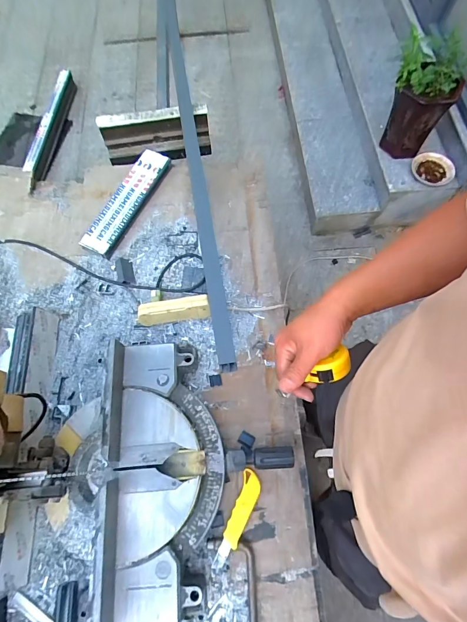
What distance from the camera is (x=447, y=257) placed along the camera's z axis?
16.84 inches

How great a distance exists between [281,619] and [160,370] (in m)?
0.494

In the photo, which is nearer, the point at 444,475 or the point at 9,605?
the point at 444,475

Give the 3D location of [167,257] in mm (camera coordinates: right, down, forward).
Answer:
(-168, -135, 914)

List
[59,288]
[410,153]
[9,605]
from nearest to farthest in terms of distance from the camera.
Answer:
1. [9,605]
2. [59,288]
3. [410,153]

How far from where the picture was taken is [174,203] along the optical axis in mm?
986

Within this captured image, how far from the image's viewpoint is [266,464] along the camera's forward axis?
26.78 inches

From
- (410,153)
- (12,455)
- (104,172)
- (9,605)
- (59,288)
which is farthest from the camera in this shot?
(410,153)

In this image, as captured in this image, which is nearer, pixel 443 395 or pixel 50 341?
pixel 443 395

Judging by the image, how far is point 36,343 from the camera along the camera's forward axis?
0.782 m

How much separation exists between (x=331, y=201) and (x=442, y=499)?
160.9 cm

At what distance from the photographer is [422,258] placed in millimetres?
437

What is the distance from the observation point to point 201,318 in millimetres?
843

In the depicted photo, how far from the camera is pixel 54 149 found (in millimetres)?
2089

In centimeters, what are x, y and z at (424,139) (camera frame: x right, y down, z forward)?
(83.5, -75.0, 156.7)

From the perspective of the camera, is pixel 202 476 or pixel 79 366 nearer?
pixel 202 476

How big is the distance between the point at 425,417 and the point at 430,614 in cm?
18.6

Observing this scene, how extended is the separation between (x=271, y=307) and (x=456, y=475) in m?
0.616

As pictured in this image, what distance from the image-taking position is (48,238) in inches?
37.29

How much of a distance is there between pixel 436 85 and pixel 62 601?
6.244ft

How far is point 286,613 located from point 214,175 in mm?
1019

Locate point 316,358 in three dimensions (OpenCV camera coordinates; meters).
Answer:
(0.108, 0.062, 0.467)

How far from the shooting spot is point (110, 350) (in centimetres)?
69.1
